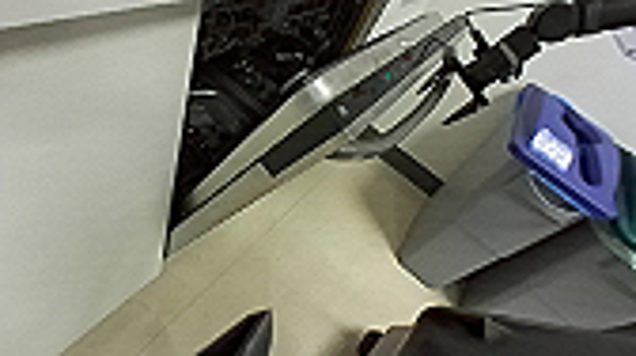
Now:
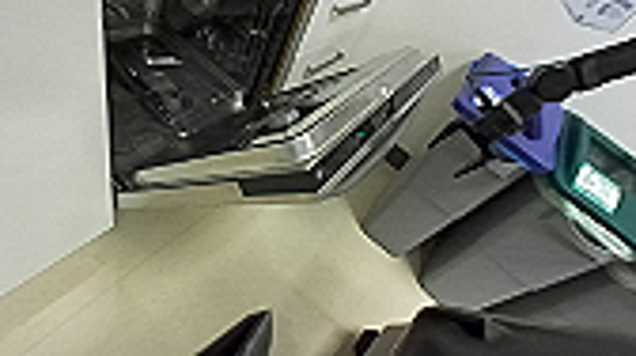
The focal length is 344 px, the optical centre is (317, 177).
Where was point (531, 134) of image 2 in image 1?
[590, 178]
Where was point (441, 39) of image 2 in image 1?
hidden
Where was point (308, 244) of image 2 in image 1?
[345, 277]
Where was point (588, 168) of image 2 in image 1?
out of view
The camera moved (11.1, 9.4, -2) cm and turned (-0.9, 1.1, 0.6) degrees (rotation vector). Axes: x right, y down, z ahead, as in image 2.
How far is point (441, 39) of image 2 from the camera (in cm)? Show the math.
Same point in image 1: hidden, so can't triangulate
Depth by eye ≈ 131.0 cm
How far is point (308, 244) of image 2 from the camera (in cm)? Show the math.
Same point in image 1: (345, 277)
Lens distortion: small
Corrected for the turn = (345, 277) rotated by (0.9, -1.1, -0.6) degrees = (339, 271)
Parallax in x = 339 - 308 = 31 px
Pixels from centre = 339 - 317 = 22 px
Depth = (focal length × move right - pixels from centre × move ahead) / parallax = (344 × 11.1 - 22 × (-2)) / 31 = (3818.4 - (-44)) / 31 = 3862.4 / 31 = 124.6 cm
